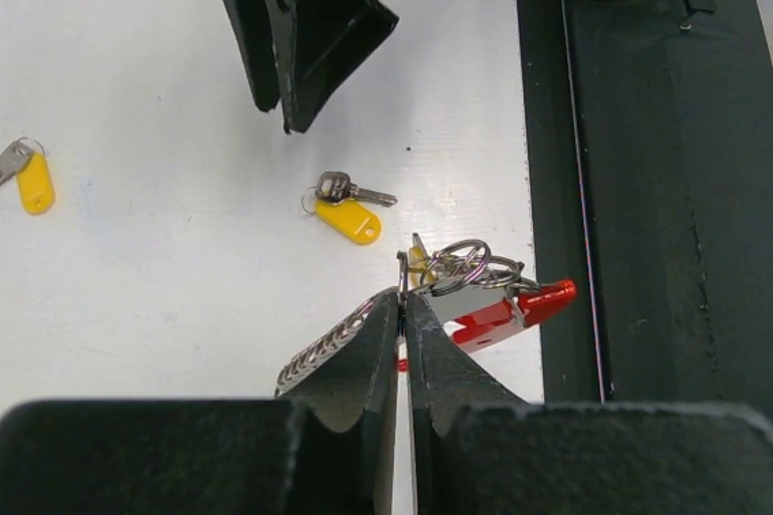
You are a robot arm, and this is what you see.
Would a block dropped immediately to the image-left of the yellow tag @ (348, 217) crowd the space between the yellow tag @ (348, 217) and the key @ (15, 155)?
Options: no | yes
yes

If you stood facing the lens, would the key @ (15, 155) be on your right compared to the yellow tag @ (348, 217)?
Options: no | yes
yes

